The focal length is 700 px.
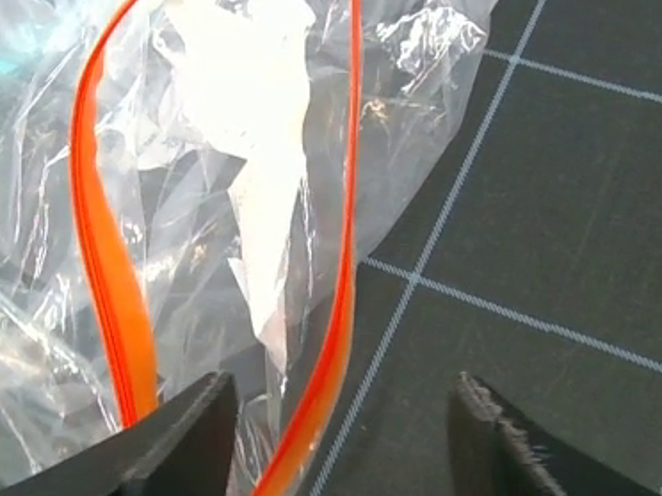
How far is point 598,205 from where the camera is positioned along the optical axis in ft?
0.880

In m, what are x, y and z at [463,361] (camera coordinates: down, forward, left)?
(0.042, 0.252, -0.049)

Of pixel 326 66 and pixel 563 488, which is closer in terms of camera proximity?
pixel 563 488

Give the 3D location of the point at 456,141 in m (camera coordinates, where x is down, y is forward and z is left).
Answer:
(-0.043, 0.290, -0.052)

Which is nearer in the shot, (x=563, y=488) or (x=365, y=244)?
(x=563, y=488)

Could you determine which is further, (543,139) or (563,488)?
(543,139)

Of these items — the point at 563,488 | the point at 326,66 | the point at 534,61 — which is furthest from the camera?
the point at 534,61

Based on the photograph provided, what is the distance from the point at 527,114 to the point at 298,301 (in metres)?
0.123

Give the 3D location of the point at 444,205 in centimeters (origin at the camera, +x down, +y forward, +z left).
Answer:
(-1.7, 27.9, -4.5)

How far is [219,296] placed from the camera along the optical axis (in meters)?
0.255

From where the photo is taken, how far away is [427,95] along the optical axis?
28.4cm

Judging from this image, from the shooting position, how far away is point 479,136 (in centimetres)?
29.0

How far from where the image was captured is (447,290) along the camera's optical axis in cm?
26.5

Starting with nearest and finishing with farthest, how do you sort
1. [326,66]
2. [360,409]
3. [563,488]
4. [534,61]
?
1. [563,488]
2. [360,409]
3. [326,66]
4. [534,61]

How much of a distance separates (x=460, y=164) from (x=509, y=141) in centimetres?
2.2

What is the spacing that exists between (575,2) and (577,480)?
0.271 m

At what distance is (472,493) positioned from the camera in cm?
12.7

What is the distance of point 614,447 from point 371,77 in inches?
6.55

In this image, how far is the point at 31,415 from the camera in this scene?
0.874 ft

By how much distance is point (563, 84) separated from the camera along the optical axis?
0.293 meters

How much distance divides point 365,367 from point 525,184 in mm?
97

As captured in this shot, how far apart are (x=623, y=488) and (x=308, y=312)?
184 mm

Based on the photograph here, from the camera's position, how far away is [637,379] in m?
0.239
